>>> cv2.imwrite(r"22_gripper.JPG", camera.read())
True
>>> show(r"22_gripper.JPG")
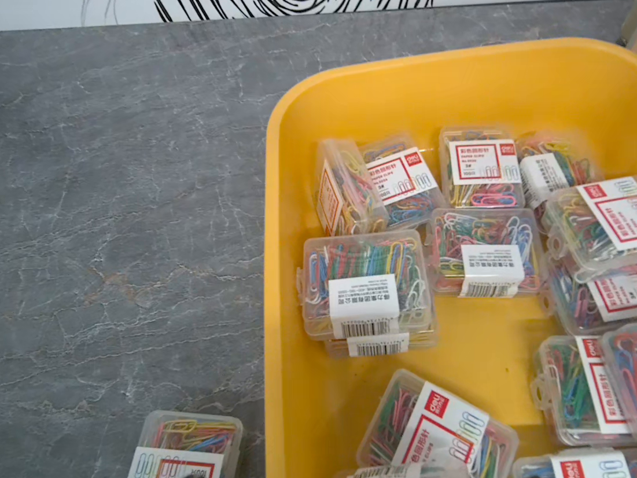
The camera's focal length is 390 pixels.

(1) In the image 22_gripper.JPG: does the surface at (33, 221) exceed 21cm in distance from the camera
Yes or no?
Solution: yes
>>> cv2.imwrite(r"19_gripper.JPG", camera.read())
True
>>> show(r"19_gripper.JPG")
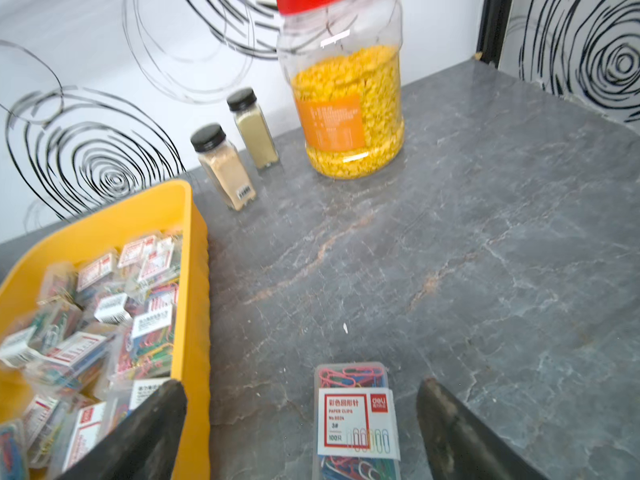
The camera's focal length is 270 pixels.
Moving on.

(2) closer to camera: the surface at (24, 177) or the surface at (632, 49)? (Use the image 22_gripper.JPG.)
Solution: the surface at (632, 49)
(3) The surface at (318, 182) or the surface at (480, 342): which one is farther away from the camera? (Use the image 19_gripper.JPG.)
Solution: the surface at (318, 182)
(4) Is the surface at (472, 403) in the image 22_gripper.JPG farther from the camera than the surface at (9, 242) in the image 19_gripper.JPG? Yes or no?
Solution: no
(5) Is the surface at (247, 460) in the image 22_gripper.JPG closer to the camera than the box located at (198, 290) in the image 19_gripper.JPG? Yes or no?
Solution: yes
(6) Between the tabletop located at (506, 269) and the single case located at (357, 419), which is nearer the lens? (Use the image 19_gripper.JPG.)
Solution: the single case
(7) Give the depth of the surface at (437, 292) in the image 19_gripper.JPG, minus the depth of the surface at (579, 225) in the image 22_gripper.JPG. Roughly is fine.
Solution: 3cm
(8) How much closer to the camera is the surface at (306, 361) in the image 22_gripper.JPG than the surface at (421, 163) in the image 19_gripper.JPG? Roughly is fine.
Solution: 15cm
